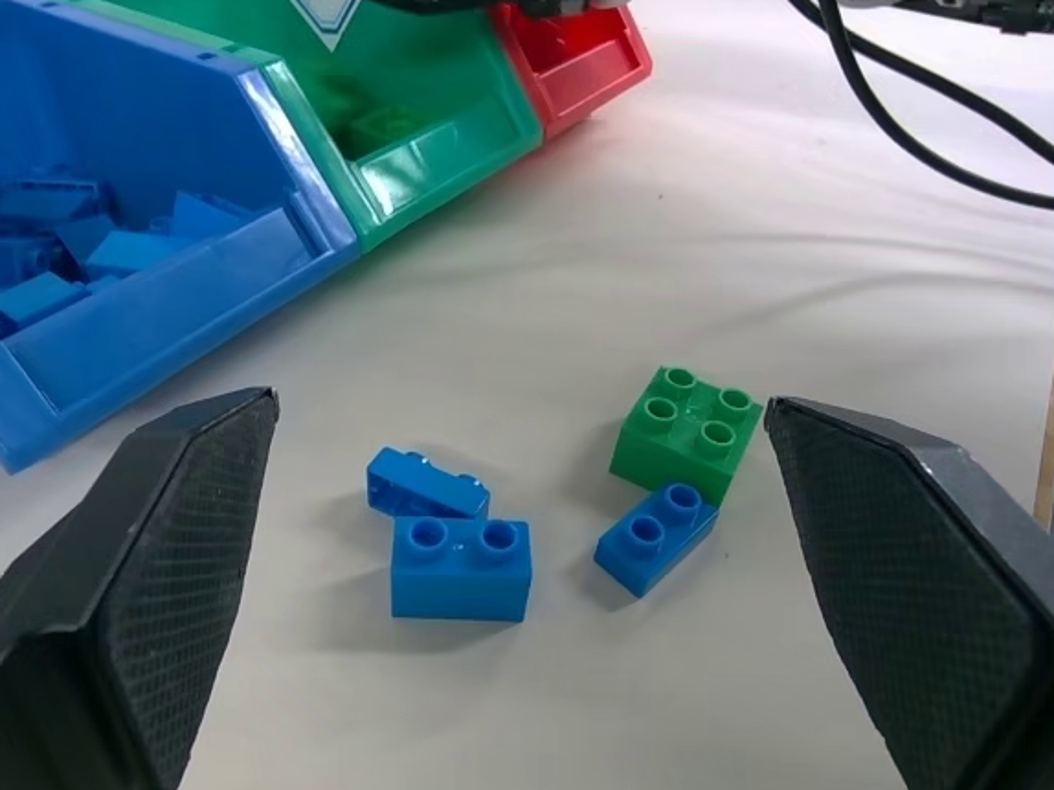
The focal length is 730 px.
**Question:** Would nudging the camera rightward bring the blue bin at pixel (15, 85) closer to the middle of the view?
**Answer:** no

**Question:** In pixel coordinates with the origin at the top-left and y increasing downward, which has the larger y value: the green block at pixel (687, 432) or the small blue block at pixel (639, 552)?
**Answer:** the small blue block

